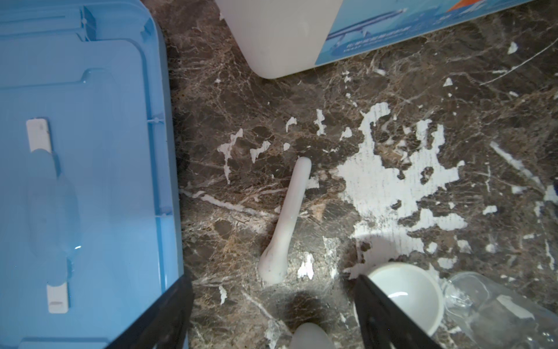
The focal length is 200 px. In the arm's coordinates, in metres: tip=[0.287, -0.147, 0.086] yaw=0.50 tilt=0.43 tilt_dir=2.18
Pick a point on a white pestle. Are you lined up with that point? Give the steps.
White pestle: pixel (272, 265)
Spot straight below the gripper: (274, 239)
Gap right in the picture ~ -0.001 m
Gap up in the picture ~ -0.017 m
Picture right, in the arm's axes = (cos(yaw), sin(yaw)) = (cos(0.50), sin(0.50)) = (0.878, 0.479)
Picture up, in the arm's axes = (-sin(yaw), cos(yaw)) = (-0.479, 0.878)
Move = gap right * picture right + gap up * picture up = -0.001 * (0.878, 0.479) + (-0.017) * (-0.479, 0.878) = (0.007, -0.015) m
Goal = tip + move = (0.287, -0.147) + (0.007, -0.015) = (0.294, -0.162) m
Length of the move = sqrt(0.007**2 + (-0.015)**2) = 0.017 m
Lined up (within 0.02 m)? 0.017 < 0.02, so yes
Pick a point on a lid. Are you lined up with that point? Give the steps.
Lid: pixel (91, 245)
Spot straight below the gripper: (274, 239)
Gap right in the picture ~ -0.165 m
Gap up in the picture ~ -0.011 m
Picture right, in the arm's axes = (cos(yaw), sin(yaw)) = (cos(0.50), sin(0.50)) = (0.878, 0.479)
Picture up, in the arm's axes = (-sin(yaw), cos(yaw)) = (-0.479, 0.878)
Move = gap right * picture right + gap up * picture up = -0.165 * (0.878, 0.479) + (-0.011) * (-0.479, 0.878) = (-0.140, -0.089) m
Goal = tip + move = (0.287, -0.147) + (-0.140, -0.089) = (0.147, -0.236) m
Length of the move = sqrt((-0.140)**2 + (-0.089)**2) = 0.166 m
Lined up (within 0.02 m)? 0.166 >= 0.02, so no
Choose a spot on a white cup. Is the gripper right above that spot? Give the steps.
White cup: pixel (411, 288)
Spot straight below the gripper: (274, 239)
Gap right in the picture ~ 0.107 m
Gap up in the picture ~ -0.033 m
Picture right, in the arm's axes = (cos(yaw), sin(yaw)) = (cos(0.50), sin(0.50)) = (0.878, 0.479)
Picture up, in the arm's axes = (-sin(yaw), cos(yaw)) = (-0.479, 0.878)
Move = gap right * picture right + gap up * picture up = 0.107 * (0.878, 0.479) + (-0.033) * (-0.479, 0.878) = (0.110, 0.022) m
Goal = tip + move = (0.287, -0.147) + (0.110, 0.022) = (0.397, -0.125) m
Length of the move = sqrt(0.110**2 + 0.022**2) = 0.112 m
Lined up (within 0.02 m)? 0.112 >= 0.02, so no
